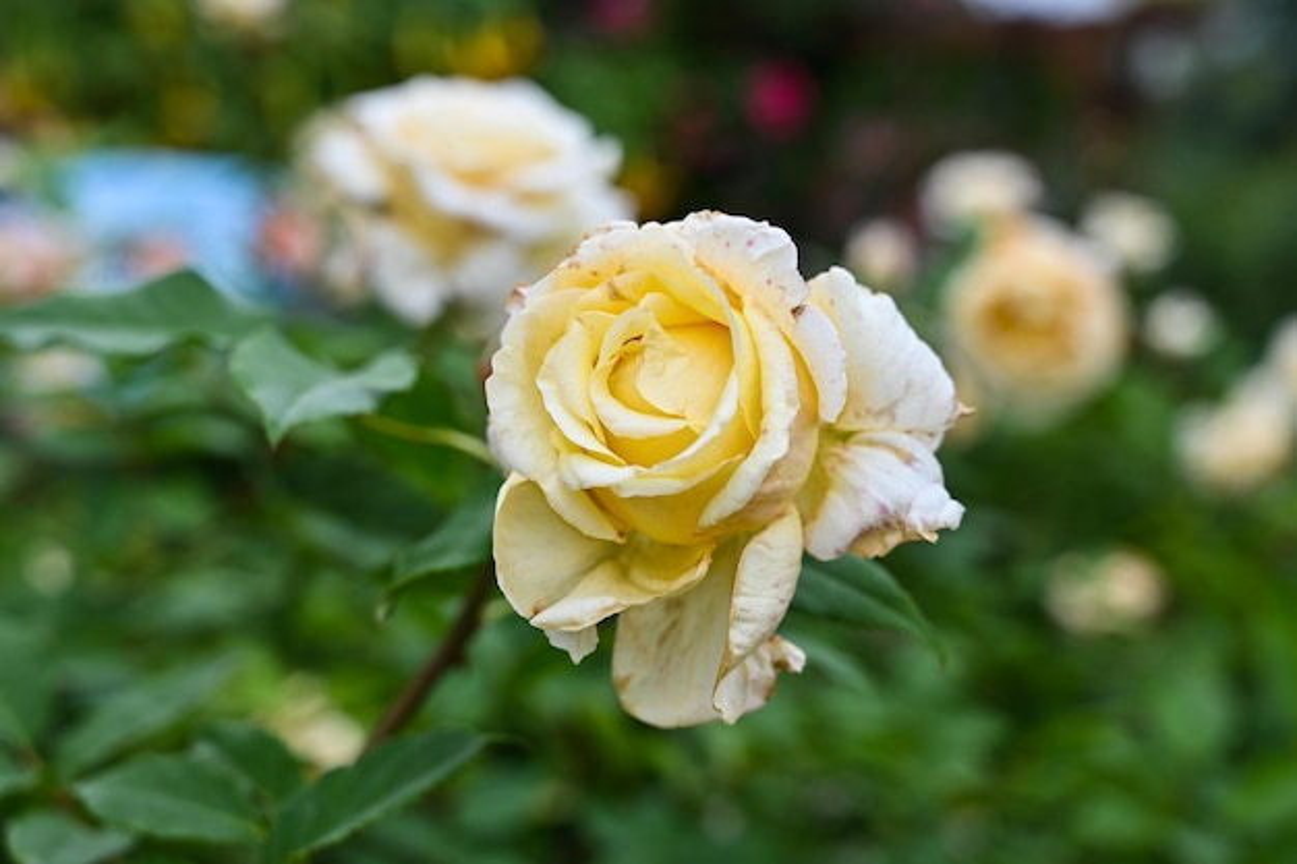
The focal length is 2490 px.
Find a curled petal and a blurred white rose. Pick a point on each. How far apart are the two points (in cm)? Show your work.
Curled petal: pixel (579, 564), depth: about 45.0 cm
Blurred white rose: pixel (463, 189), depth: about 74.8 cm
Difference across the image: about 10.6 cm
Depth difference = 74.8 - 45.0 = 29.8 cm
Straight-line distance = sqrt(difference across the image^2 + depth difference^2) = sqrt(10.6^2 + 29.8^2) = 31.6 cm
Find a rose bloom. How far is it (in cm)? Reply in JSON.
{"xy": [703, 450], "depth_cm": 43.8}
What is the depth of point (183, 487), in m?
0.79
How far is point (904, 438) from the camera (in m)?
0.46
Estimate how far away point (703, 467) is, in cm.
43.9
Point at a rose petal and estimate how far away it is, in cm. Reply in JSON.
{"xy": [711, 635], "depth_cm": 45.3}
